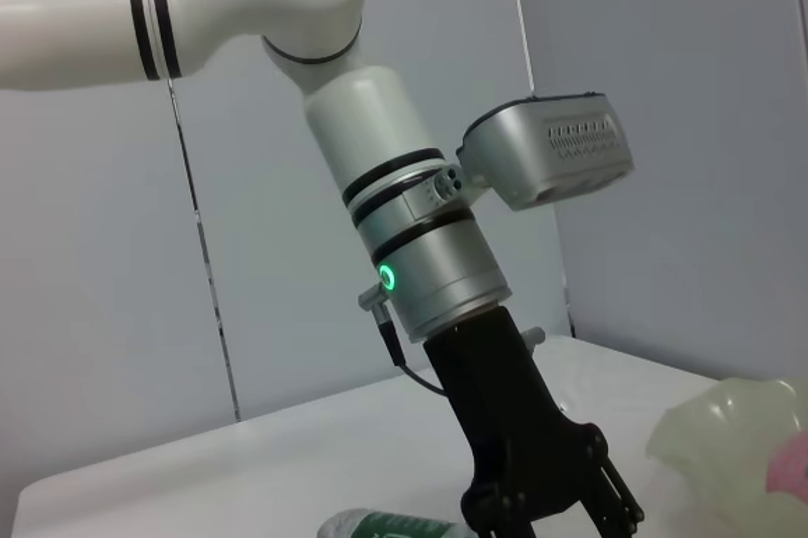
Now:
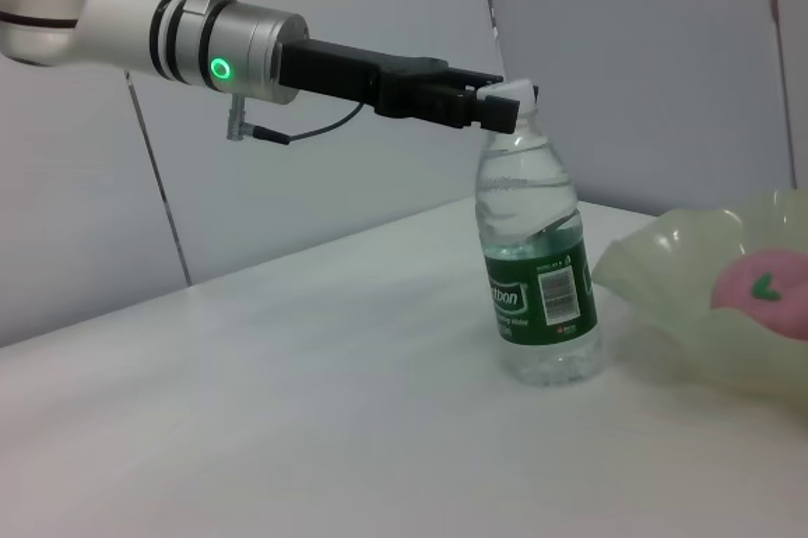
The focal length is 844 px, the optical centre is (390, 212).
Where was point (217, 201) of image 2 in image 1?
[272, 337]
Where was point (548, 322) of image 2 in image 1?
hidden
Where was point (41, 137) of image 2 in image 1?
[112, 269]
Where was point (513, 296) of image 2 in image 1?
hidden
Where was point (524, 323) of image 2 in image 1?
hidden
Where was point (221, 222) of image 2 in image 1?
[274, 358]
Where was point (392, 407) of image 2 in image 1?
out of view
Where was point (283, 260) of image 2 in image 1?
[332, 399]
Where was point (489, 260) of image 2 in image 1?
hidden
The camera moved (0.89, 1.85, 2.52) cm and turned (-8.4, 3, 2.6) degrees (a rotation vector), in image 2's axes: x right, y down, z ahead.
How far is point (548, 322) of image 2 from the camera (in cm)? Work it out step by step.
Match in image 1: hidden, so can't triangulate
Depth ~ 47.4 cm
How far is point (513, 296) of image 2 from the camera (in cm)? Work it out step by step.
Match in image 1: hidden, so can't triangulate
Depth ~ 47.7 cm
